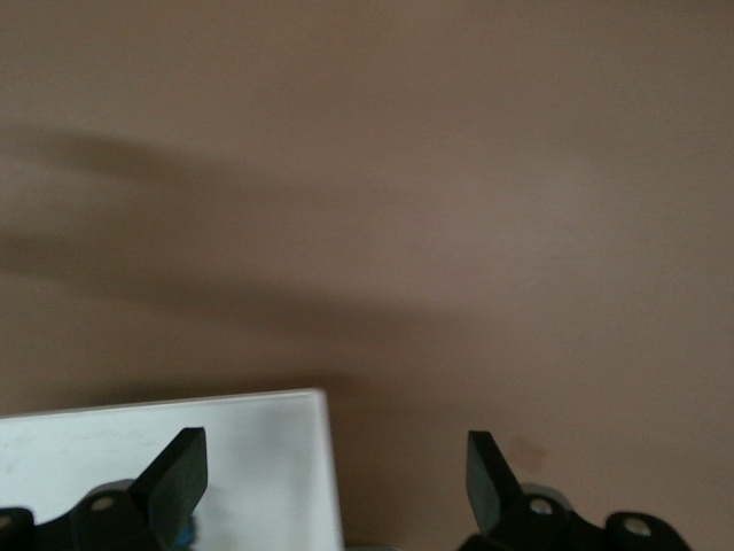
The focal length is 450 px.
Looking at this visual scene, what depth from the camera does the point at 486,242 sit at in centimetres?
37.6

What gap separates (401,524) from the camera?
392 millimetres

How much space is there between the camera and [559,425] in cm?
37.2

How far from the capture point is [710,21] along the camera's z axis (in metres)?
0.348

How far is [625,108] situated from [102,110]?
0.467 metres

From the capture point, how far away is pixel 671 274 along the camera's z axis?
1.172 ft

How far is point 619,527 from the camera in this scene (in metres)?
0.096

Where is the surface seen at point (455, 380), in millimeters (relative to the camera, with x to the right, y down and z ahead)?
(74, 89, 382)

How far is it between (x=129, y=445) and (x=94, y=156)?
11.33 inches

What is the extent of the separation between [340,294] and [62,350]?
28.1 centimetres

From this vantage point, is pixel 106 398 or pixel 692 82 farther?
pixel 106 398

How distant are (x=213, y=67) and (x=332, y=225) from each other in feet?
0.601

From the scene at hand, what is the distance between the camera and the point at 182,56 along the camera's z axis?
40.6 cm

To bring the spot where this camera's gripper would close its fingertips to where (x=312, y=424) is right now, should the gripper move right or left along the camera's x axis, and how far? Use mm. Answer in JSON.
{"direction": "left", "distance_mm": 23}

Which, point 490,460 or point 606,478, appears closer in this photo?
point 490,460

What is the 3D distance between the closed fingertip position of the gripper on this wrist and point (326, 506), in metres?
0.129

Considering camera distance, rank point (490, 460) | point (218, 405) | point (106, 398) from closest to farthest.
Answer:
point (490, 460) < point (218, 405) < point (106, 398)

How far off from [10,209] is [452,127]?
0.432 meters

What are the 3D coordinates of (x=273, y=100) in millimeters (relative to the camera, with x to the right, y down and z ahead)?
(-86, -158, 396)

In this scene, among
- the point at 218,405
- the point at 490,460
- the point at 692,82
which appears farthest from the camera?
the point at 692,82

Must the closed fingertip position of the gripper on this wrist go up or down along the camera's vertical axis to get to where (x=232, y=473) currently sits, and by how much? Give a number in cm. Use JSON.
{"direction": "down", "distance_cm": 6.0}

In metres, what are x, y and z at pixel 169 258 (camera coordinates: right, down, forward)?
(-0.187, -0.017, 0.412)

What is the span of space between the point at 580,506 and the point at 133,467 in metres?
0.349

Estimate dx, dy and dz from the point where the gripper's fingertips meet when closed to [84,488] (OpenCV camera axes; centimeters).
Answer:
(-17.0, 7.4, 11.5)

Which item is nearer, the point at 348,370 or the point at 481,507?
the point at 481,507

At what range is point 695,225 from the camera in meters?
0.354

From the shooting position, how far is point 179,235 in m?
0.410
